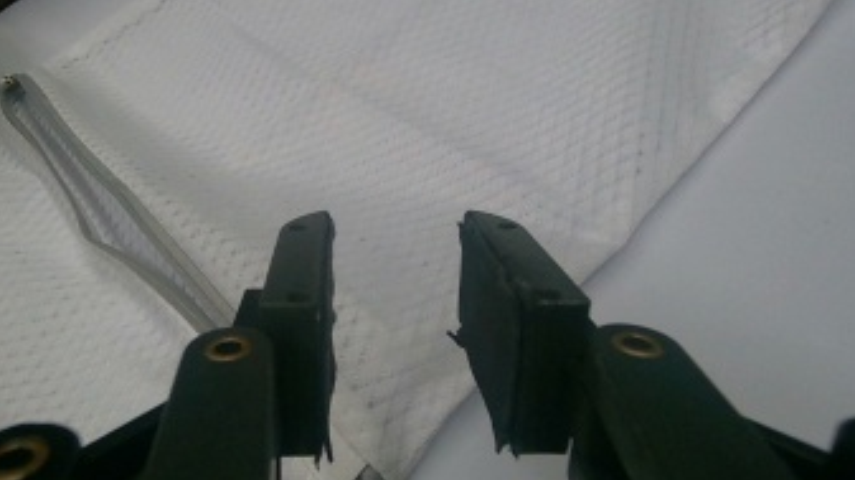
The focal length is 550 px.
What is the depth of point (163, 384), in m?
0.190
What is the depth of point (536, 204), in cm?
19.5
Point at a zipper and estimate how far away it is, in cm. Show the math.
Position in the image: (123, 229)
Edges: (81, 231), (127, 191)
Apparent span = √((127 − 81)² + (231 − 191)²) = 61 px
Actual span ≈ 2.5 cm
Depth = focal length × actual span / apparent span = 550 × 2.5 / 61 = 22.5 cm
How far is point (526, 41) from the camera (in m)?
0.238
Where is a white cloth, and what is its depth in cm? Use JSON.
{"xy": [391, 72], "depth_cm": 24.5}
